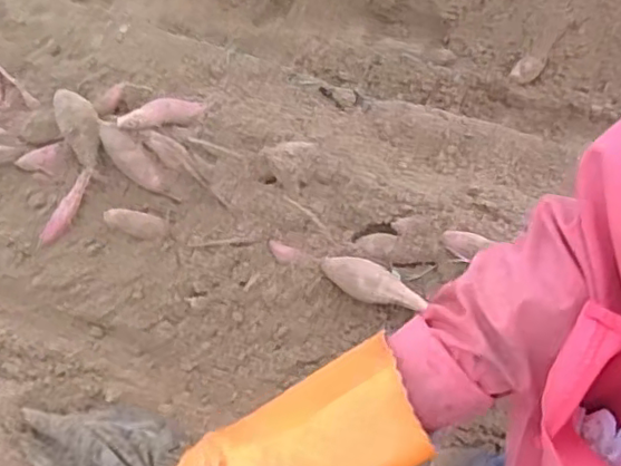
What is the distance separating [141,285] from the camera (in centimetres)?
146.3

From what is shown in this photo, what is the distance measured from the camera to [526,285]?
0.411 meters

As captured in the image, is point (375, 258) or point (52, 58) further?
point (52, 58)

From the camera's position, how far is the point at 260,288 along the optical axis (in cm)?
138.3

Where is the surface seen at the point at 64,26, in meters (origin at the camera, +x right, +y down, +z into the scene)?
(-0.584, -0.490, 1.685)

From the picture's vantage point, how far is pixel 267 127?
1.485 meters

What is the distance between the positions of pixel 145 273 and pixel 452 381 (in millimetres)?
1121

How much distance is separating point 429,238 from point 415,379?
2.950 feet

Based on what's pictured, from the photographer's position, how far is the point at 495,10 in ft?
5.506

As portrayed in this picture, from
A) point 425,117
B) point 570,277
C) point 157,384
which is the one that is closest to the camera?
point 570,277

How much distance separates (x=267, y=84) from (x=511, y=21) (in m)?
0.612

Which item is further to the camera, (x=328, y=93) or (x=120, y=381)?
(x=328, y=93)

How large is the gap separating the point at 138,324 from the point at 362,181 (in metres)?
0.559

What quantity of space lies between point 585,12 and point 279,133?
31.62 inches

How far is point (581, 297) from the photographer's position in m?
0.392

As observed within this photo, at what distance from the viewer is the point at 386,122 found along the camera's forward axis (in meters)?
1.563

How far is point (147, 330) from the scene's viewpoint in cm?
144.8

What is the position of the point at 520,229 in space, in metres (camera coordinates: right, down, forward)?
(0.412, -0.008, 1.331)

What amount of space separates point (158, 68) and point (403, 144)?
0.606 meters

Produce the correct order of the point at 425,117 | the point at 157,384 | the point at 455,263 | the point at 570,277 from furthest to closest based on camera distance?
the point at 425,117 → the point at 157,384 → the point at 455,263 → the point at 570,277

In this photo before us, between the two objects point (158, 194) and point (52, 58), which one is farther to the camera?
point (52, 58)

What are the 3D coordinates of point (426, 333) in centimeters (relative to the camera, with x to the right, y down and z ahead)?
(7.5, 6.5, 43.8)

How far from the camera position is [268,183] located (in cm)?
140.3
